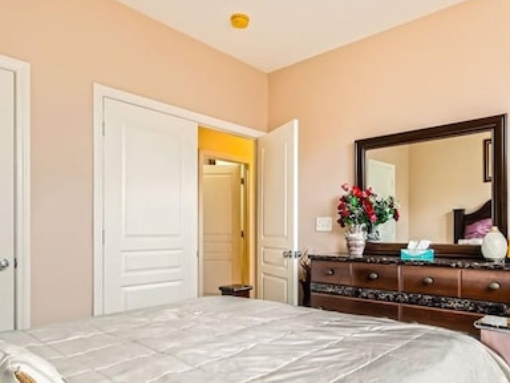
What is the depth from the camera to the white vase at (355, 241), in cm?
315.8
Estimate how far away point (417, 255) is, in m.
2.830
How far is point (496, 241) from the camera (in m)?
2.508
